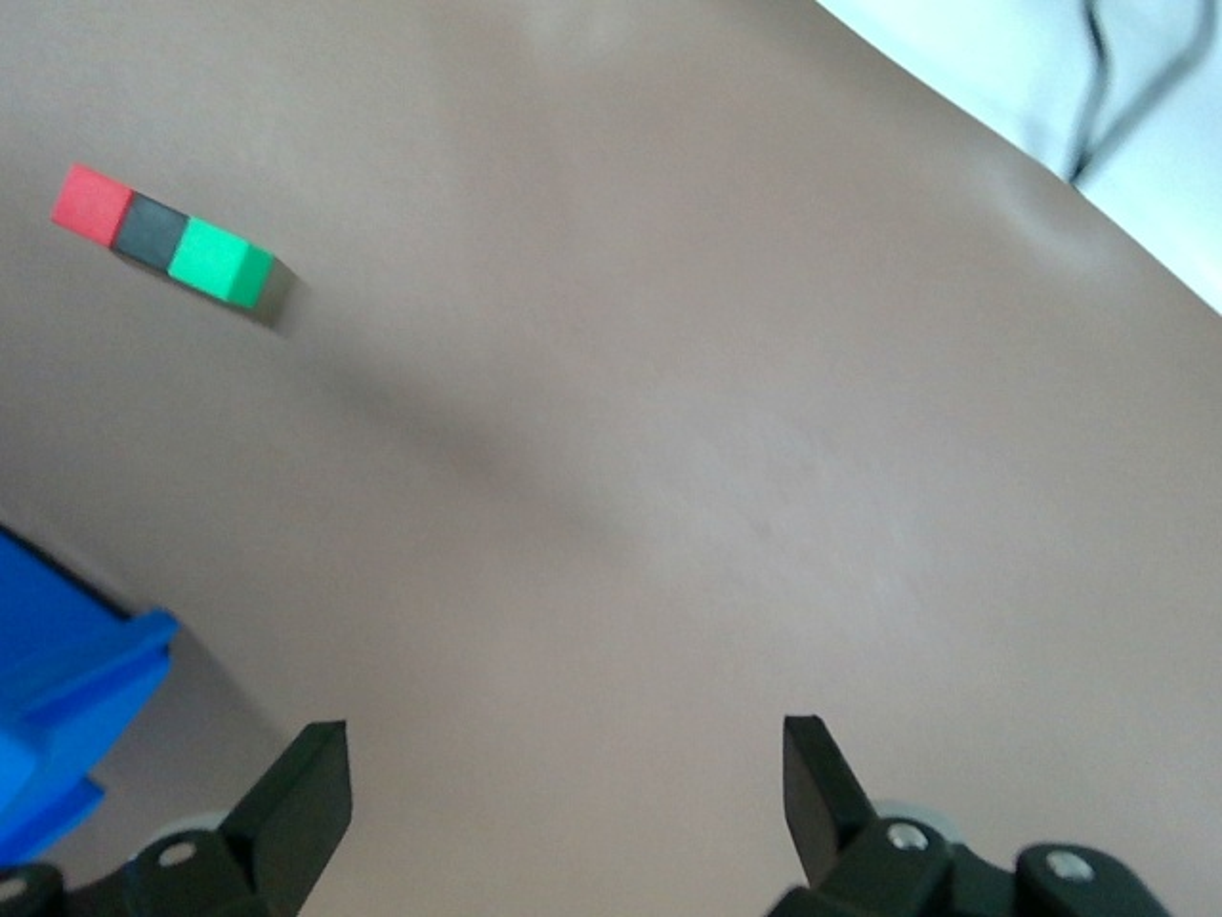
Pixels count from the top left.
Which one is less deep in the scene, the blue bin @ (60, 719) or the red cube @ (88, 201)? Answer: The blue bin.
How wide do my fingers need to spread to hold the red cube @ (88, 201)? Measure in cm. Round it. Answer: 4 cm.
